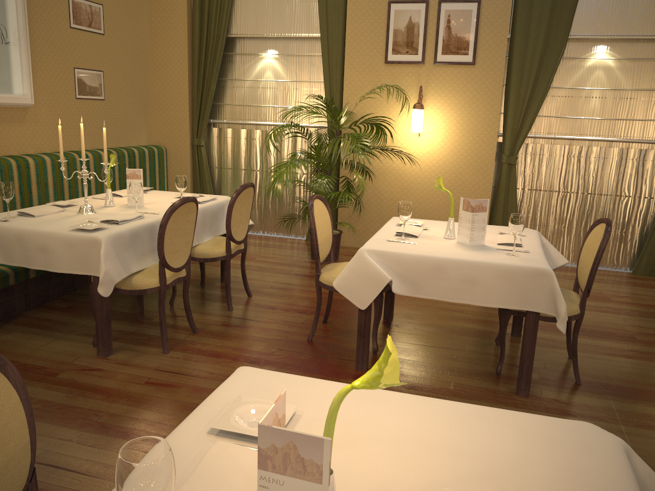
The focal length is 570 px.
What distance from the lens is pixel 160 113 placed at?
22.3 feet

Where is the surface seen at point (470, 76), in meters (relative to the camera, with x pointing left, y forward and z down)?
(-1.45, 5.76, -1.72)

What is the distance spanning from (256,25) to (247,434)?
592 cm

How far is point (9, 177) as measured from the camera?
464 centimetres

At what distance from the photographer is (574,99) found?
18.9 feet

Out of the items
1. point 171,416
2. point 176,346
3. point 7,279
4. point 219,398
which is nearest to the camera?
point 219,398

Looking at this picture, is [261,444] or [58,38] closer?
[261,444]

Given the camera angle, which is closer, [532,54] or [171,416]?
[171,416]

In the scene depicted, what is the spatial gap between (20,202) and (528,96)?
15.8ft

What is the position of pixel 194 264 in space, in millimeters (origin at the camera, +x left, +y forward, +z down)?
(1295, 5507, 183)

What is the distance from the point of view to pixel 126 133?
6368mm

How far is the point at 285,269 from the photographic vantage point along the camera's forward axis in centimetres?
546

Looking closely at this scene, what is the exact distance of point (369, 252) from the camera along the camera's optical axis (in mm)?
3153

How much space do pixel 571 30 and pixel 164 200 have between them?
4.21m

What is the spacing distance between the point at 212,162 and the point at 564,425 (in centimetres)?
607

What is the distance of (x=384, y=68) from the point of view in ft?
19.6

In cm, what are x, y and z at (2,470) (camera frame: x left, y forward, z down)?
(75, 131, 52)

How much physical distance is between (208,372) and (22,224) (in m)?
1.45

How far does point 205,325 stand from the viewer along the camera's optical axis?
3968 millimetres

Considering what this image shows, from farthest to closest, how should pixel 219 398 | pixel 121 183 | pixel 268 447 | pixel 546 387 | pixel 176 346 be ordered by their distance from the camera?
pixel 121 183 > pixel 176 346 > pixel 546 387 > pixel 219 398 > pixel 268 447

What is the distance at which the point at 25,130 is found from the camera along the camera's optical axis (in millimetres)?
4984

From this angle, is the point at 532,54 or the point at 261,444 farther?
the point at 532,54

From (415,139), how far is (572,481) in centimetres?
514
